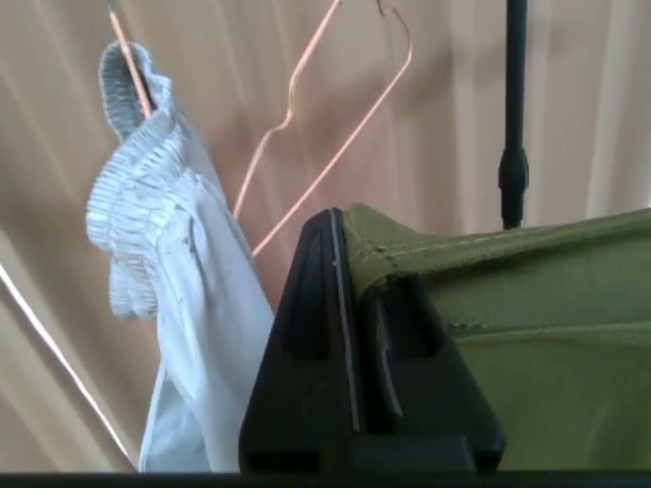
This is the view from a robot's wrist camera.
> Estimate how far from the lens pixel (290, 187) is.
72 centimetres.
> is pixel (440, 199) behind pixel (54, 86) depth-wise
Yes.
> closer to camera: pixel (65, 456) or pixel (69, 218)?
Pixel (69, 218).
